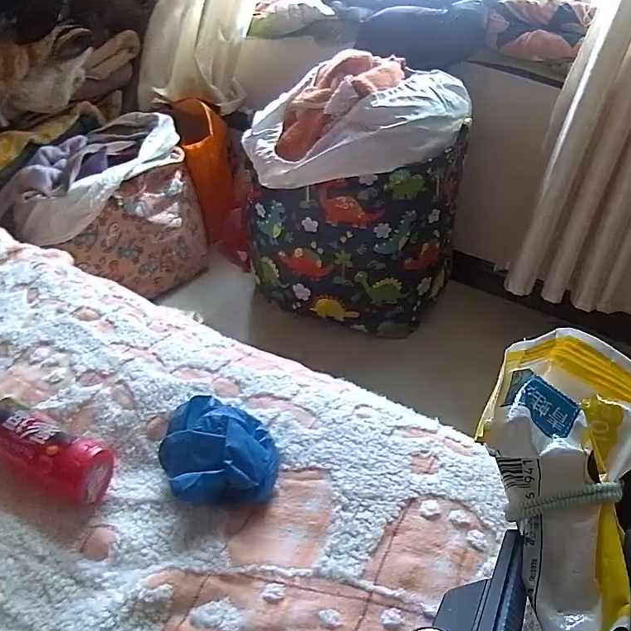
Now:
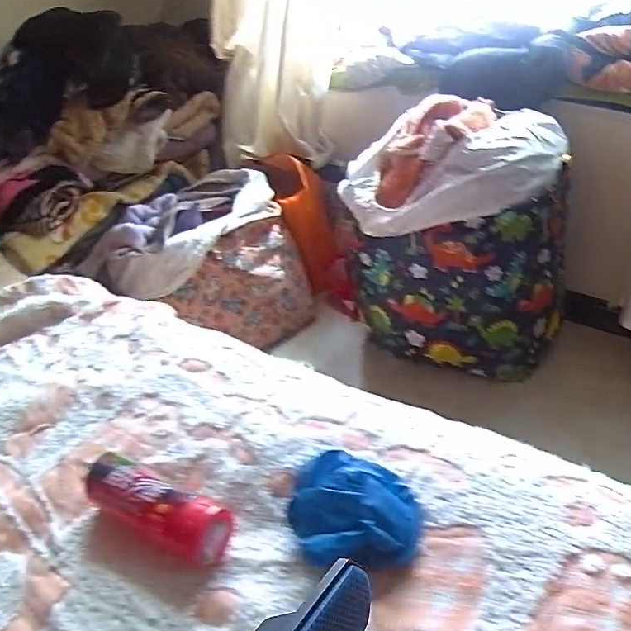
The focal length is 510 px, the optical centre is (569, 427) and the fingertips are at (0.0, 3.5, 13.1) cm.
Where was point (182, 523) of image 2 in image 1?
[68, 464]
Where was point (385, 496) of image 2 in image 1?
[245, 439]
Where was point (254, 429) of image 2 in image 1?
[136, 376]
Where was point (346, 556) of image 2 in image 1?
[208, 494]
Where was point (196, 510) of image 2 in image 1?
[81, 452]
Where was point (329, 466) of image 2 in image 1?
[198, 410]
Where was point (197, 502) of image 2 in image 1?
[82, 444]
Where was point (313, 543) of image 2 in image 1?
[180, 482]
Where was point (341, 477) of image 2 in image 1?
[207, 421]
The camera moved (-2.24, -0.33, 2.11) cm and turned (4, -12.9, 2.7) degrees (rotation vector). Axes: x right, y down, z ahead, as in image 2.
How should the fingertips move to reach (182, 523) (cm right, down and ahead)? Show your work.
Same point in image 1: (68, 464)
Lens distortion: too large to triangulate
Estimated depth ≈ 17.5 cm
Right of the camera ≈ -17.2 cm
Down from the camera ≈ 4.3 cm
From the fingertips = (right, down, depth) - fingertips = (-17.2, 4.3, 17.5) - (0.0, 3.5, 13.1) = (-17.2, 0.8, 4.4) cm
Between the fingers? no
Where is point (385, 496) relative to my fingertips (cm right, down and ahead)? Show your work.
Same point in image 1: (245, 439)
Lens distortion: significant, but it mostly cancels in the depth
With the camera's turn undone = (245, 439) rotated by (-4, 12.9, -2.7) degrees = (389, 483)
Parallax in y = 483 - 496 = -13 px
Pixels from centre = 483 - 427 = 56 px
Depth = (focal length × move down - pixels from centre × move ahead) / parallax = (510 × (-0.33) - 56 × 2.11) / (-13) = (-168.3 - 118.16) / (-13) = -286.46 / (-13) = 22.0 cm
Right of the camera ≈ -8.4 cm
Down from the camera ≈ 3.1 cm
From the fingertips = (right, down, depth) - fingertips = (-8.4, 3.1, 22.0) - (0.0, 3.5, 13.1) = (-8.4, -0.4, 8.9) cm
Between the fingers? no
